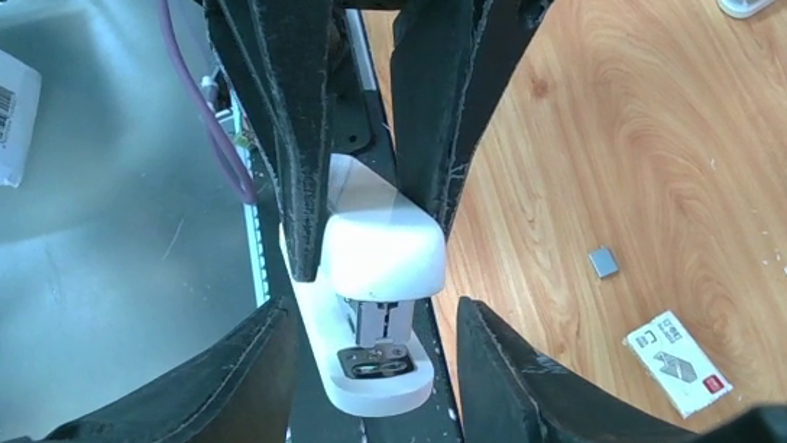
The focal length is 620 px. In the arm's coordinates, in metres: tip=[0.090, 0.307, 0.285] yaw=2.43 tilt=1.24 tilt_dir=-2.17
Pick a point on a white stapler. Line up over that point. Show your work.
White stapler: at (384, 243)
Where the gripper would land: (359, 313)
Offset right in the image ≈ 0.011 m
Offset up in the image ≈ 0.013 m
Image right, in the arm's axes = (cos(yaw), sin(yaw)) = (cos(2.43), sin(2.43)) = (-0.757, 0.653)
Image up, in the arm's axes = (-sin(yaw), cos(yaw)) = (-0.653, -0.757)
Move = offset right × image right + offset up × image up = 0.011 × (-0.757, 0.653) + 0.013 × (-0.653, -0.757) = (-0.017, -0.003) m
Goal = tip + move = (0.090, 0.307) + (-0.017, -0.003) = (0.073, 0.304) m
Length of the move = √((-0.017)² + (-0.003)²) = 0.017 m
Already lined up (within 0.02 m)? 0.017 < 0.02, so yes
